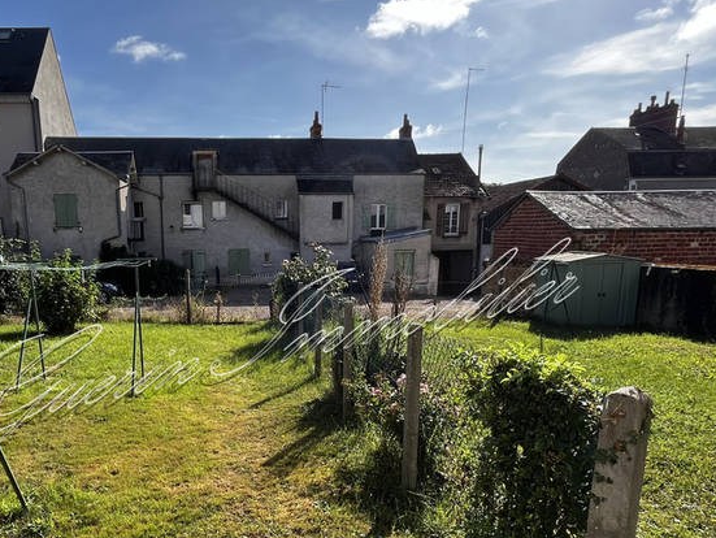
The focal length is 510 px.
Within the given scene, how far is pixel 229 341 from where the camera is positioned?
11172 mm

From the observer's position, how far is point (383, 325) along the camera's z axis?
646cm

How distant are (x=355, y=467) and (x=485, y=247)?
29175 mm

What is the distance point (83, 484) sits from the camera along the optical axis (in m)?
4.14

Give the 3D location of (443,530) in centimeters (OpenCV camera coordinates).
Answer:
(64, 206, 384)

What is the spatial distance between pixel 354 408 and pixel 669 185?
1564 inches

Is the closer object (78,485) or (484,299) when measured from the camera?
(78,485)

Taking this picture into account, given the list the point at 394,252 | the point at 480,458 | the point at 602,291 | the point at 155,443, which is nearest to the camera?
the point at 480,458

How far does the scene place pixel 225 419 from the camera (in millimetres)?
6135

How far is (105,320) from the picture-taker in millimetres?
12641

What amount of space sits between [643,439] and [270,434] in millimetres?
4280

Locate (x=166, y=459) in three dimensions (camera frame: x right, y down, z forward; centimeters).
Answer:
(-203, 201, 481)

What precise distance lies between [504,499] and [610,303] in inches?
474

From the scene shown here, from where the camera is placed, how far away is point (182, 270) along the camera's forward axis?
23.9m

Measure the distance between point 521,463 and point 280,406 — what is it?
4497 millimetres

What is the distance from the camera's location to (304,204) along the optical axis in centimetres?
2775

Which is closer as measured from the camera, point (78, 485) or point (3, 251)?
point (78, 485)

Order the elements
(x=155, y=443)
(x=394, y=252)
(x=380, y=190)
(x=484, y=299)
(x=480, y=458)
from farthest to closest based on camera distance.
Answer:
(x=380, y=190), (x=394, y=252), (x=484, y=299), (x=155, y=443), (x=480, y=458)

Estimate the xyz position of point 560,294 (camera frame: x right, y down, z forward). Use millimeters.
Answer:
(4660, 781, 13337)

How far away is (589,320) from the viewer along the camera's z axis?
13.8 m

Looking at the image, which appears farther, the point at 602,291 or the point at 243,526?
the point at 602,291

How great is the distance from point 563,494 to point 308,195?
26.0 meters

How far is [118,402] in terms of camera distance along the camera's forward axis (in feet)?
21.5
